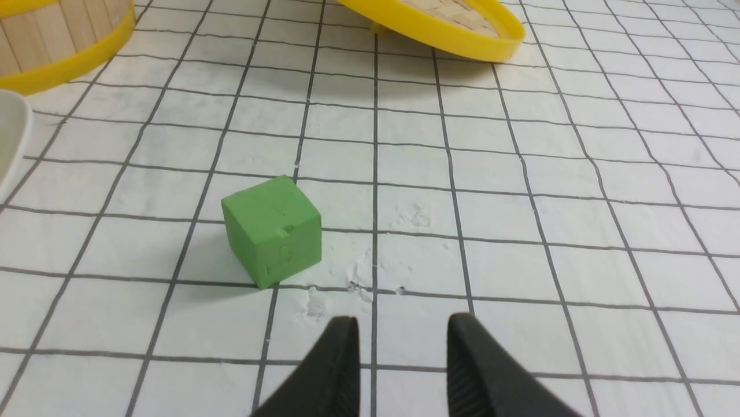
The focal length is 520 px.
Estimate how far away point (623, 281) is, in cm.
27.9
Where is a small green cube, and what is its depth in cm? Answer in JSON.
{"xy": [270, 215], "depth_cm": 23.8}
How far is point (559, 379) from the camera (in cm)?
23.4
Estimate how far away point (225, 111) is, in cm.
35.1
